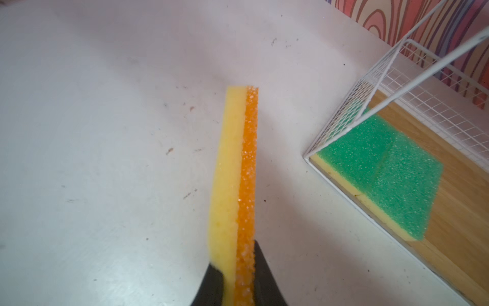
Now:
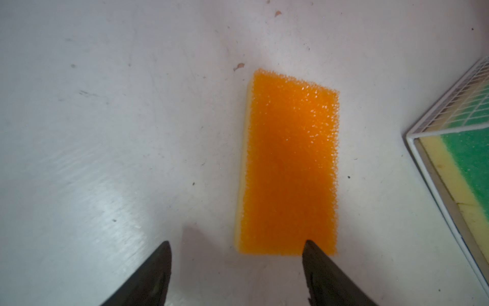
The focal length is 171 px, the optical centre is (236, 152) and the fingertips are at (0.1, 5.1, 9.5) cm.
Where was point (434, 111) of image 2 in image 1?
[322, 132]
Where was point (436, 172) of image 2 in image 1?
[331, 177]
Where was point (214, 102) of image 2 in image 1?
[155, 179]
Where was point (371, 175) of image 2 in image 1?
[283, 193]
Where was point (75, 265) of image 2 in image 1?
out of view
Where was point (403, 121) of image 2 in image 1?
[301, 146]
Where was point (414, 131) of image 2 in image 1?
[308, 151]
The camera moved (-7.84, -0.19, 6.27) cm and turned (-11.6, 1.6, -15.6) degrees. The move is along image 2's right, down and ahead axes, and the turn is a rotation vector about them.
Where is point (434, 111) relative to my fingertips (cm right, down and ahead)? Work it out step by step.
Same point in image 1: (322, 132)
Lens distortion: small
Without the rotation = (322, 132) rotated by (11.6, -1.6, 15.6) degrees = (326, 121)
Shift in x = 326 - 434 = -108 px
Pixels from centre = 326 - 236 = 90 px
Depth = (focal length * move right - pixels from centre * move ahead) / shift = (171 * (-7.84) - 90 * 6.27) / (-108) = (-1340.64 - 564.3) / (-108) = -1904.94 / (-108) = 17.6 cm
Right of the camera: about 20.4 cm
Down from the camera: about -4.0 cm
From the fingertips = (right, down, depth) - fingertips = (20.4, -4.0, 17.6) - (0.1, 5.1, 9.5) = (20.3, -9.1, 8.1) cm
Would the fingertips close on that exact spot? no
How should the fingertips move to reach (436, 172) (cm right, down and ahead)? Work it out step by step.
Same point in image 1: (331, 177)
Lens distortion: small
Without the rotation = (331, 177) rotated by (11.6, -1.6, 15.6) degrees = (318, 166)
Shift in x = 318 - 436 = -118 px
Pixels from centre = 318 - 236 = 82 px
Depth = (focal length * move right - pixels from centre * move ahead) / shift = (171 * (-7.84) - 82 * 6.27) / (-118) = (-1340.64 - 514.14) / (-118) = -1854.78 / (-118) = 15.7 cm
Right of the camera = (x - centre x) * depth / focal length = (436 - 236) * 15.7 / 171 = 18.4 cm
Down from the camera = (y - centre y) * depth / focal length = (172 - 152) * 15.7 / 171 = 1.8 cm
From the fingertips = (right, down, depth) - fingertips = (18.4, 1.8, 15.7) - (0.1, 5.1, 9.5) = (18.3, -3.3, 6.2) cm
Would the fingertips close on that exact spot? no
